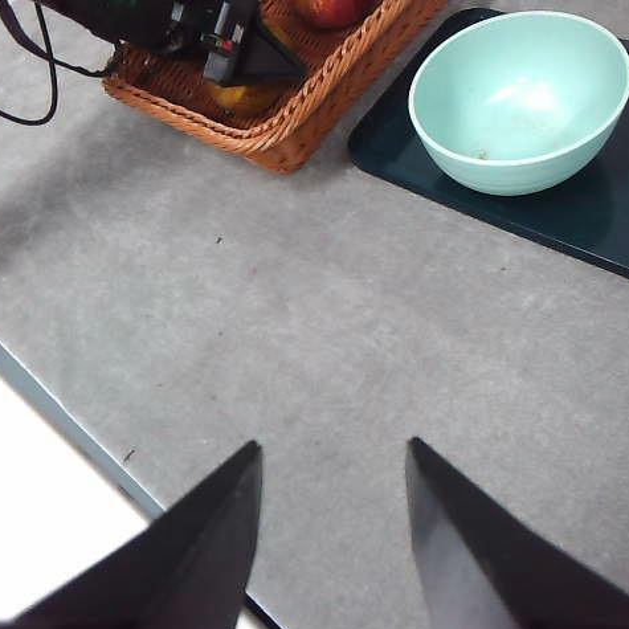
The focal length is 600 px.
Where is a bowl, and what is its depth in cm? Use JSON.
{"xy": [519, 98], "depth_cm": 39.3}
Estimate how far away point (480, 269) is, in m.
0.357
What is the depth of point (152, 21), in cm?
39.8
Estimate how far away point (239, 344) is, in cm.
37.8
